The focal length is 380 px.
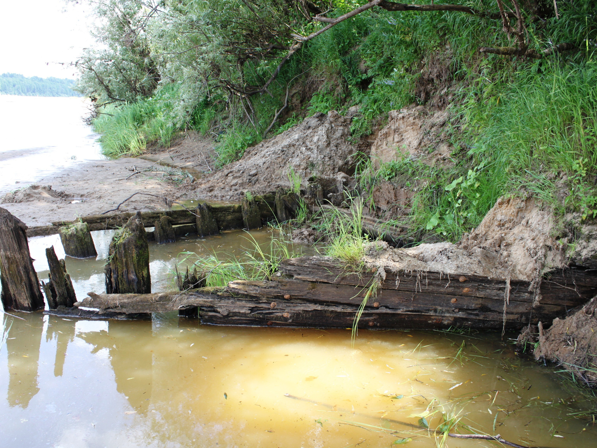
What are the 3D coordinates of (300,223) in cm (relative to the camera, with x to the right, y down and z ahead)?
(3, -1, 630)

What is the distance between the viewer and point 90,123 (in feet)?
68.7

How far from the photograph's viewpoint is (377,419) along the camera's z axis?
248 cm

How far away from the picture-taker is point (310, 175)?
22.5 feet

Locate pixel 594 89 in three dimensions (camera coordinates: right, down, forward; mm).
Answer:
(2548, -1162, 3266)

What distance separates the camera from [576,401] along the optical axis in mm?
2631

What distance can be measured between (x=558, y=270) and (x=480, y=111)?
2374 millimetres

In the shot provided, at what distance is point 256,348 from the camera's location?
330cm

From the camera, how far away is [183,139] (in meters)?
12.1

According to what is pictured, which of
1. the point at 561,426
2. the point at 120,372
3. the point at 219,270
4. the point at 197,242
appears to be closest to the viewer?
the point at 561,426

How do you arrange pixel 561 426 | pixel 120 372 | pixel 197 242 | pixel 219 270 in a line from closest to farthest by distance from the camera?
pixel 561 426 → pixel 120 372 → pixel 219 270 → pixel 197 242

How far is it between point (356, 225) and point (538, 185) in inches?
70.0

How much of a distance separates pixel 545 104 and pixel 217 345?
12.2ft

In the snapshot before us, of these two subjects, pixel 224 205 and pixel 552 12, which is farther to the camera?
pixel 224 205

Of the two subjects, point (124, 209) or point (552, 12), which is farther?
point (124, 209)

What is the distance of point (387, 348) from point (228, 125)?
29.0ft

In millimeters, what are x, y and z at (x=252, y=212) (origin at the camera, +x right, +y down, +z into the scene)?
(-757, -192, 6213)

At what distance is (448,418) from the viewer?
96.9 inches

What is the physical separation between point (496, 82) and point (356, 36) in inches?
170

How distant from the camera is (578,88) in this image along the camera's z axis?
11.1 ft

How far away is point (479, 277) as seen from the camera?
3.27 m

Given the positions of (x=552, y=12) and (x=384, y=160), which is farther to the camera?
(x=384, y=160)

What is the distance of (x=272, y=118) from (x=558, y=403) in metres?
8.37
